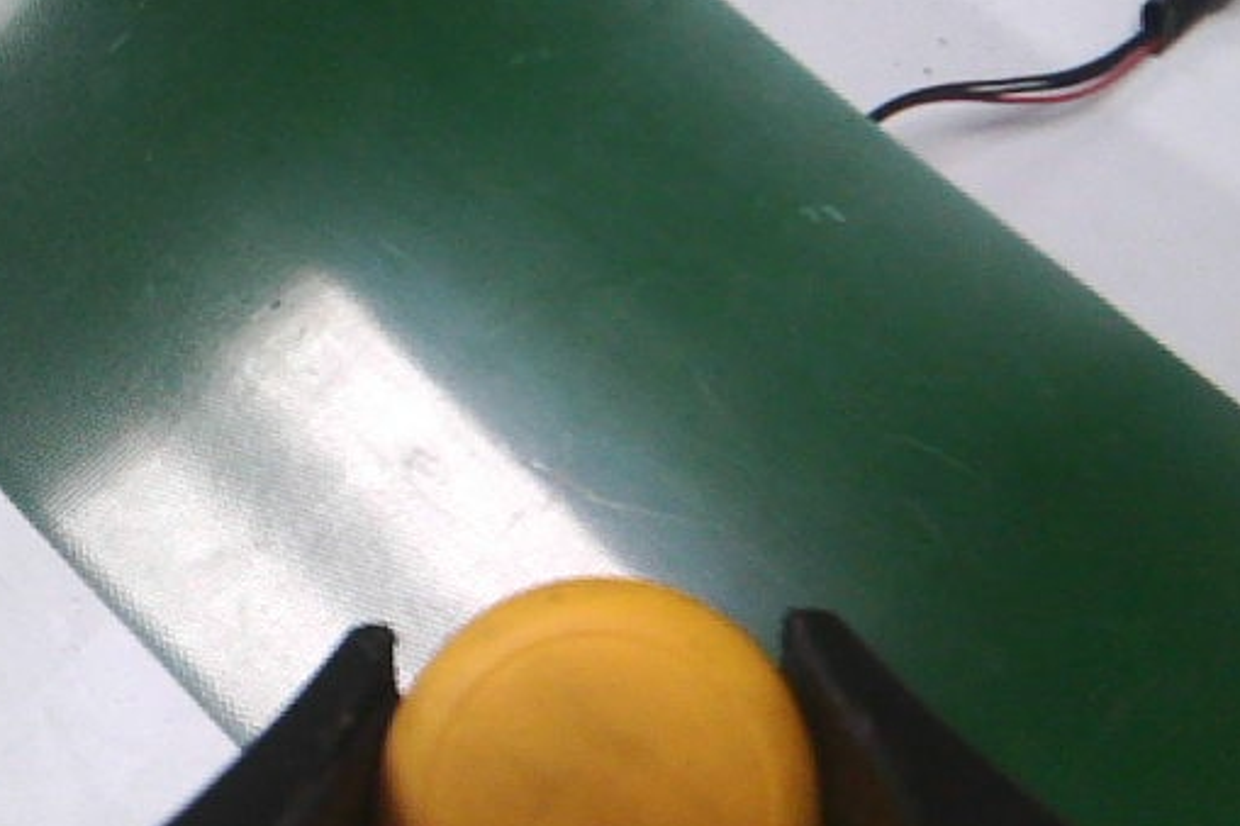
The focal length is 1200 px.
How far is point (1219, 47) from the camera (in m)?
0.283
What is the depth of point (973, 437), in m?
0.192
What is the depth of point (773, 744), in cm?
9.8
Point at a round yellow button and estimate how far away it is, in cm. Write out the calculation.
Position in the image: (600, 822)
Endpoints: (386, 789), (814, 789)
Span in pixels = 814 − 386 = 428 px
Physical span ≈ 3.5 cm
Depth = focal length × physical span / span in pixels = 1200 × 3.5 / 428 = 9.8 cm
